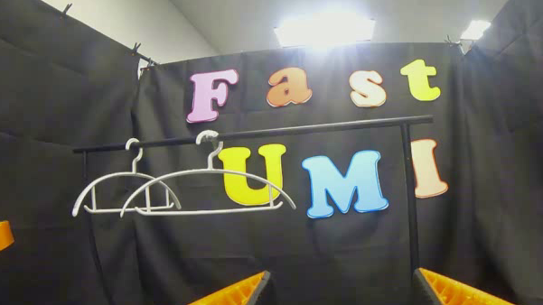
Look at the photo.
Please identify which of the spot at <256, 39> and the spot at <403, 267> is nearest the camera. -> The spot at <403, 267>.
Using depth, how far is the spot at <403, 267> from the spot at <268, 226>? -> About 0.61 m.
Report the depth value at the spot at <251, 197>. -> About 1.28 m.
The spot at <372, 69> — depth? -> About 1.37 m.
Tell me how far into the scene the spot at <407, 44> sits, measured from the camera. -> About 1.37 m.
